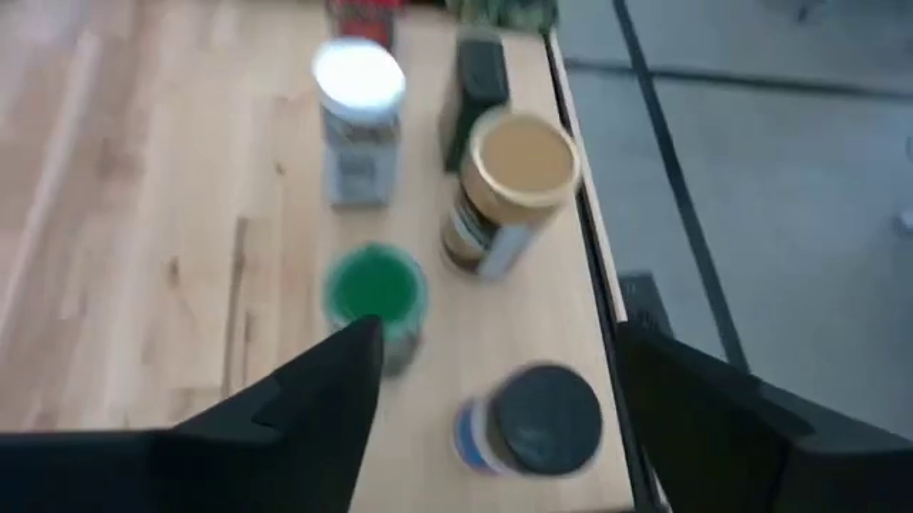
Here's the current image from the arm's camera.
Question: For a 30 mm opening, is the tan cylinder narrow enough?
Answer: no

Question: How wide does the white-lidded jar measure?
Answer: About 41 mm.

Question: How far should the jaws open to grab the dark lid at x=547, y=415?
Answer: I'd put it at 40 mm.

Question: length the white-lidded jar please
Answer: I'd put the white-lidded jar at 105 mm.

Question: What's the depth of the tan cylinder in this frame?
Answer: The camera is 233 mm from the tan cylinder.

